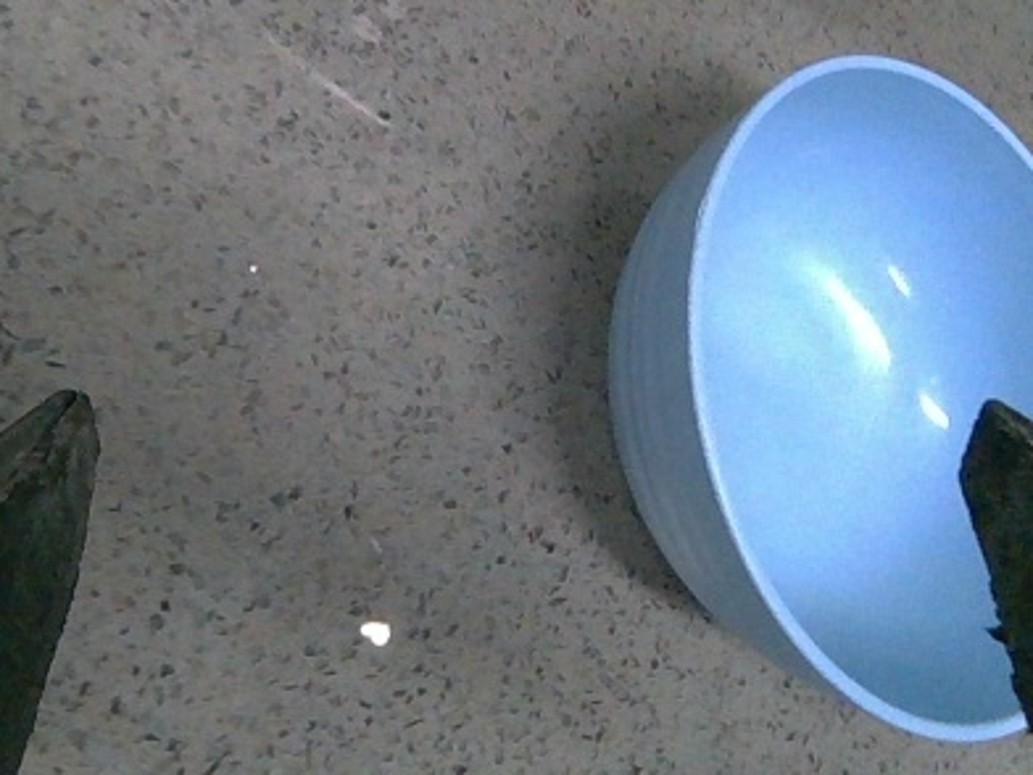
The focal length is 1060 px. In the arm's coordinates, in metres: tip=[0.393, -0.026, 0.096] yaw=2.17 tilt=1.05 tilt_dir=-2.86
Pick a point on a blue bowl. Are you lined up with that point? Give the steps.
Blue bowl: pixel (899, 388)
Going straight down, the gripper lands at: (184, 567)
Gap right in the picture ≈ 0.178 m
Gap up in the picture ≈ 0.058 m
Picture right, in the arm's axes = (cos(yaw), sin(yaw)) = (cos(2.17), sin(2.17)) = (-0.564, 0.826)
Picture up, in the arm's axes = (-sin(yaw), cos(yaw)) = (-0.826, -0.564)
Move = gap right × picture right + gap up × picture up = 0.178 × (-0.564, 0.826) + 0.058 × (-0.826, -0.564) = (-0.148, 0.114) m
New position = tip + move = (0.393, -0.026) + (-0.148, 0.114) = (0.245, 0.088) m
Length of the move = √((-0.148)² + 0.114²) = 0.187 m
Lined up (within 0.02 m)? 0.187 ≥ 0.02, so no
